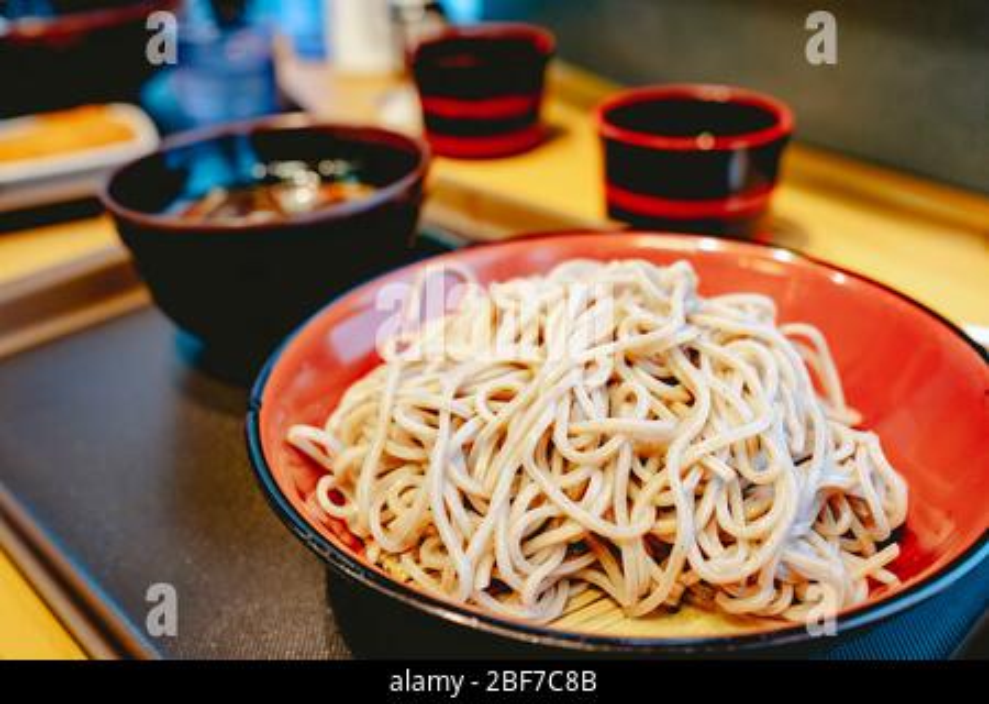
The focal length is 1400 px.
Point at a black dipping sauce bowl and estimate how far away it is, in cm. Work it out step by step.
Location: (262, 256)
Edge pixels: (137, 269), (423, 183)
Size in the image = √((423 - 137)² + (269 - 183)²) = 299 px
Physical size ≈ 10.9 cm
Depth = focal length × physical size / size in the image = 1400 × 10.9 / 299 = 51.0 cm
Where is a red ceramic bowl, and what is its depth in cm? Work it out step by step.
Location: (693, 157)
Edge pixels: (605, 157), (781, 155)
Size in the image = √((781 - 605)² + (157 - 155)²) = 176 px
Physical size ≈ 7.0 cm
Depth = focal length × physical size / size in the image = 1400 × 7.0 / 176 = 55.7 cm
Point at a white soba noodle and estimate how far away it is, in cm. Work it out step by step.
Location: (609, 454)
Edge pixels: (293, 427), (904, 485)
Size in the image = √((904 - 293)² + (485 - 427)²) = 614 px
Physical size ≈ 18.8 cm
Depth = focal length × physical size / size in the image = 1400 × 18.8 / 614 = 42.9 cm
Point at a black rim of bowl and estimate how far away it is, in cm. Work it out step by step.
Location: (271, 126)
Edge pixels: (99, 196), (429, 152)
Size in the image = √((429 - 99)² + (196 - 152)²) = 333 px
Physical size ≈ 14.0 cm
Depth = focal length × physical size / size in the image = 1400 × 14.0 / 333 = 58.9 cm
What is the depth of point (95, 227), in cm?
65.1
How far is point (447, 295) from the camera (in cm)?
49.2
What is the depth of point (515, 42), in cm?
70.2
